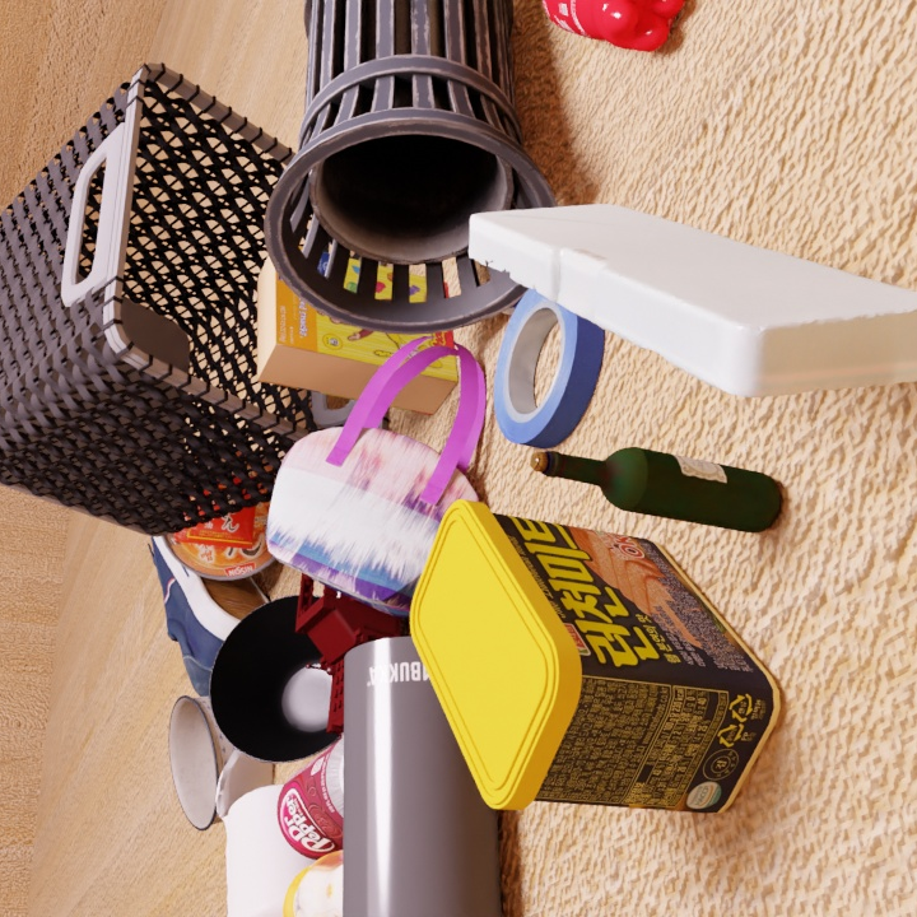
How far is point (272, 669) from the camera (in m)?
0.820
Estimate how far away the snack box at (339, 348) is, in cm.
79.0
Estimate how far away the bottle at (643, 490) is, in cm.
44.6
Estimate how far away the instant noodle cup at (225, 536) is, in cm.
111.4
